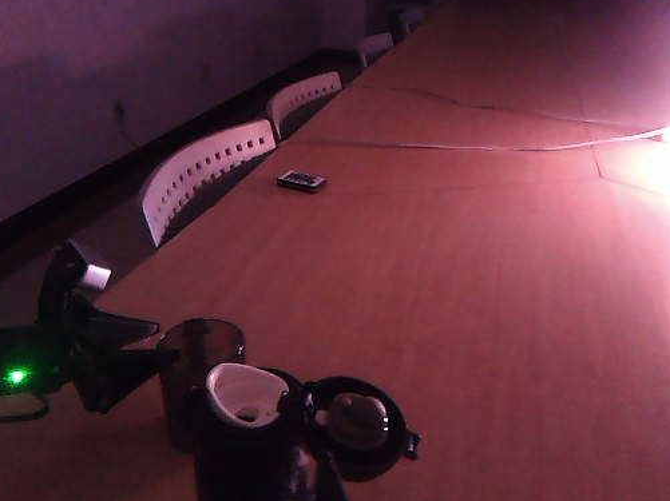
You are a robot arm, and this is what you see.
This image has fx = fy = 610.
closest between the surface at <349, 364> and the surface at <317, 414> ... The surface at <317, 414>.
the surface at <71, 486> depth estimate ... 54.7 centimeters.
the surface at <205, 90> camera range ... 393.9 centimeters.
depth at the surface at <583, 95> ... 181.8 centimeters.
which farther the surface at <623, 185> or the surface at <492, 71> ... The surface at <492, 71>.
